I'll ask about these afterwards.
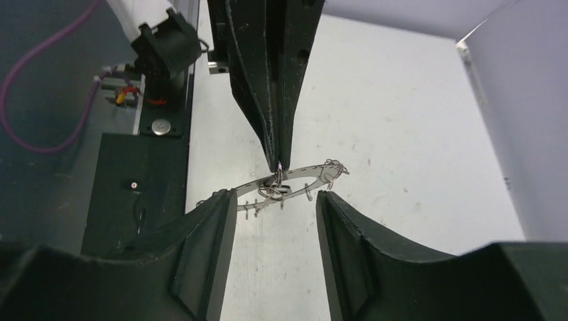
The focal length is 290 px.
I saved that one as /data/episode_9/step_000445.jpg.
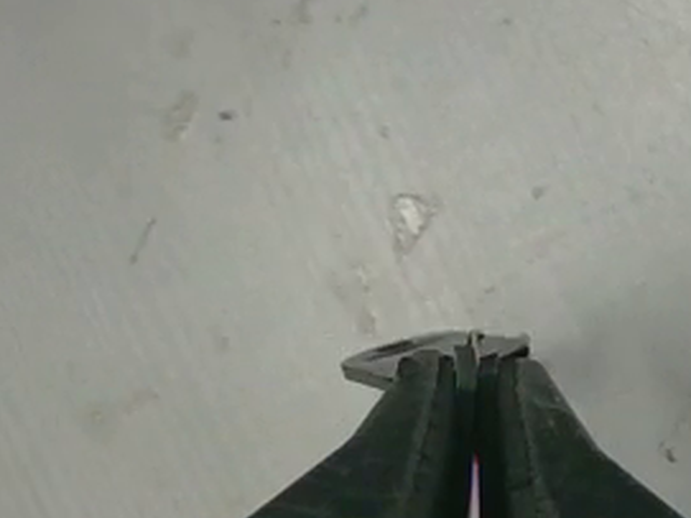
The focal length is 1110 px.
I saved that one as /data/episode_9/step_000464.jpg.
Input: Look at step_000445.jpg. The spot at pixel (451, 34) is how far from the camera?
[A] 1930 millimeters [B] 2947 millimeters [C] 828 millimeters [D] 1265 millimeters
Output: C
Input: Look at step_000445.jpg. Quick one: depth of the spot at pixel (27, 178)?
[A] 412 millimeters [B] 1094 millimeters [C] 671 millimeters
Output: A
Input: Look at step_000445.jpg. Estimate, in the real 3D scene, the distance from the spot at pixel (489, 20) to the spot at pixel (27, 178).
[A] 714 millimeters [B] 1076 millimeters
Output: B
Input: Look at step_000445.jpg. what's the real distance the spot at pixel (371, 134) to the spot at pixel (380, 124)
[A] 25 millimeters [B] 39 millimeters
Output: B
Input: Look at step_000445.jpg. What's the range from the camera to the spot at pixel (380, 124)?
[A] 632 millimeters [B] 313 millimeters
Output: A
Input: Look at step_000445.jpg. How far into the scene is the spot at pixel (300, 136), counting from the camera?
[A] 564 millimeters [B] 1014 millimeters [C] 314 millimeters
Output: A
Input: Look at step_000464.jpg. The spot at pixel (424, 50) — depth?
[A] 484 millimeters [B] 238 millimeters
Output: B
